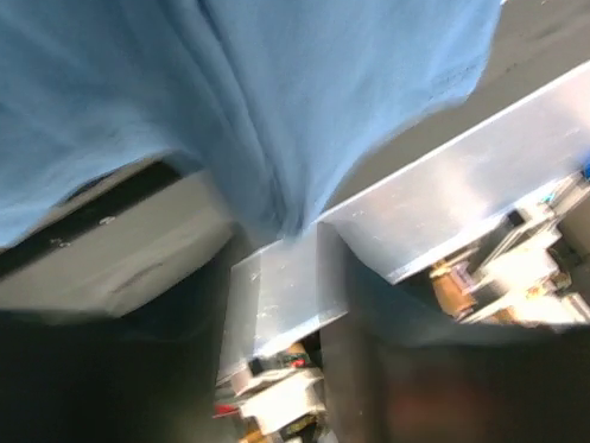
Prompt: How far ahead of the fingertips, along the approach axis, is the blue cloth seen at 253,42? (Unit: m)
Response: 0.03 m.

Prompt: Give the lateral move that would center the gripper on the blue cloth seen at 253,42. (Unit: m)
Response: Left by 0.01 m.

